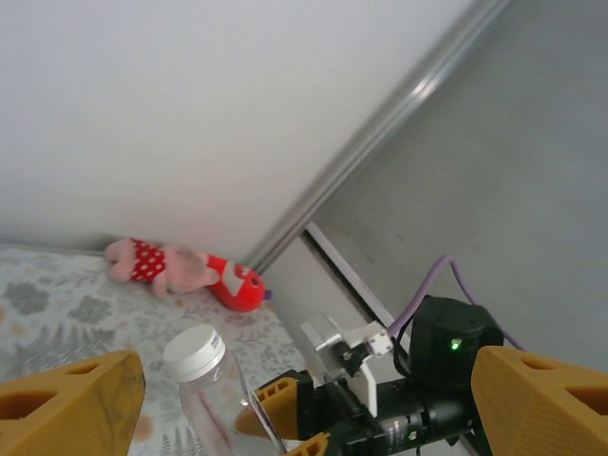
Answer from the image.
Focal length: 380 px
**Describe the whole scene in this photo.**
A robot gripper with orange-yellow fingers is at work over a surface with a floral pattern, beside a pale wall. Two soft toys, one pink and one red, lie near the wall, and a clear bottle with a white cap is in the foreground. Another black robotic gripper with a purple cable is visible on the right.

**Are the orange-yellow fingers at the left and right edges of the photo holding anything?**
No, there is nothing held between the fingers at the edges.

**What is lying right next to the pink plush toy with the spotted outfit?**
A red stuffed toy

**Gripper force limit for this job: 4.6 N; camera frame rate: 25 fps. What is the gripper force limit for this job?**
The gripper force limit is 4.6 N.

**Measure how far the spot at pixel 54,191 and the spot at pixel 309,79 are from each other. Measure in millimetres. Leave out the unit.**
514

**Give an estimate of the distance between the toy at 180,271 and the held bottle at 204,380. Measure in millimetres. Leave out the unit.**
515

